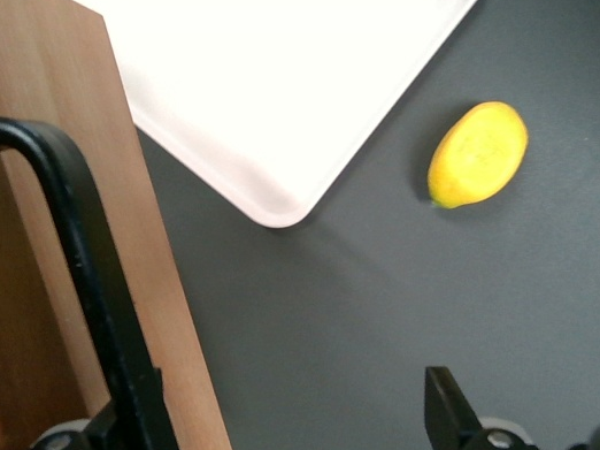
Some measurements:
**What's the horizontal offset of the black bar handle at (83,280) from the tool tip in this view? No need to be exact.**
The lateral offset of the black bar handle at (83,280) from the gripper fingertips is 5 centimeters to the left.

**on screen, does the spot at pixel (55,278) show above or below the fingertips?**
In the picture, the spot at pixel (55,278) is above the fingertips.

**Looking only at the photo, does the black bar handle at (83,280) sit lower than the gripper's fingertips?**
No.

